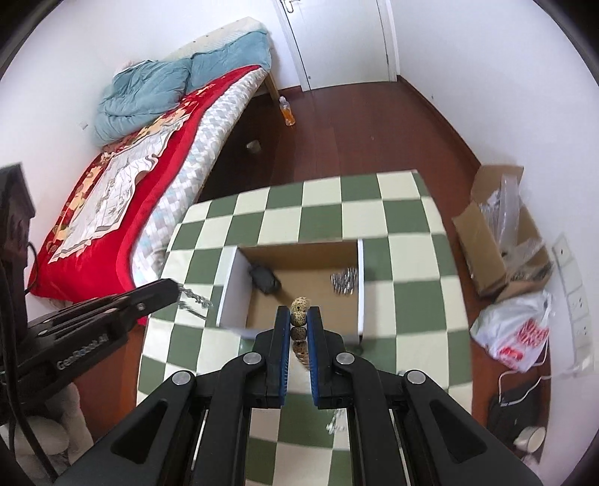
Can you tell how far point <440, 323> is from the camera? -> Around 26.8 centimetres.
Checking: how far is point <452, 131> from point <483, 348>? -> Around 120.6 centimetres.
Point <193, 266> is how far from the camera? -> Maybe 43.7 centimetres.
Distance between point <259, 406> and point <438, 277> please -> Close to 32.8 centimetres.
